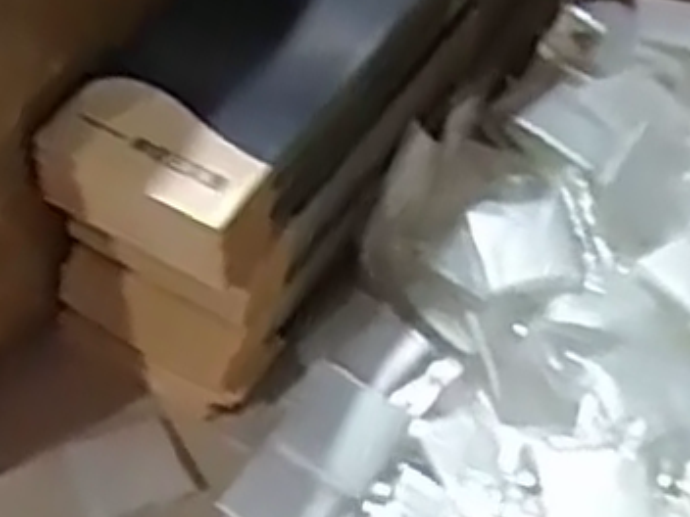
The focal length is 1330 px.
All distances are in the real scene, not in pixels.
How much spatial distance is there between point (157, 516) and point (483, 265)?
0.158 metres

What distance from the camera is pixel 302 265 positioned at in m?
0.491

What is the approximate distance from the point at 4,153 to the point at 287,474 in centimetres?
15.5

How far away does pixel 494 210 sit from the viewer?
540mm

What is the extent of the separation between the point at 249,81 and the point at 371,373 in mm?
121

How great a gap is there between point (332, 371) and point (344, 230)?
0.179 ft

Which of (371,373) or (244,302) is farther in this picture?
(371,373)

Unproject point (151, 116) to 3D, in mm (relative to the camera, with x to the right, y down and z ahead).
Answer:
(-65, -48, 442)

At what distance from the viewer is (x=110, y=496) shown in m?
0.487

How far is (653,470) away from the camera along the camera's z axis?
1.559 feet

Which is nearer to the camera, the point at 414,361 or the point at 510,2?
the point at 414,361

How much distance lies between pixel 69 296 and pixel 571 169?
207 mm

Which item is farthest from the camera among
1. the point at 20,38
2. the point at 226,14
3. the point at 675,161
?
the point at 675,161

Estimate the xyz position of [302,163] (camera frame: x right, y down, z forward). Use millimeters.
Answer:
(-14, -32, 447)

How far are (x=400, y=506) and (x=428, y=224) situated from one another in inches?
5.29

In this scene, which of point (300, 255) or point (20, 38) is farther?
point (300, 255)

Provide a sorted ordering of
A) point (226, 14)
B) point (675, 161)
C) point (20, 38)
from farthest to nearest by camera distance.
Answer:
point (675, 161), point (226, 14), point (20, 38)

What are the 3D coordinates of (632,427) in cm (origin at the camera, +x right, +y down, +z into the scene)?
(10.1, 6.0, 48.3)

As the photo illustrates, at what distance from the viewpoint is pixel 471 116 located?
57.5 centimetres

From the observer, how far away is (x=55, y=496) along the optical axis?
48.8 cm

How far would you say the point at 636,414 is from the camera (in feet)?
1.595

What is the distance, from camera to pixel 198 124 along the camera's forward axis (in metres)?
0.441

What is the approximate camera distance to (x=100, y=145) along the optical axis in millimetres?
429
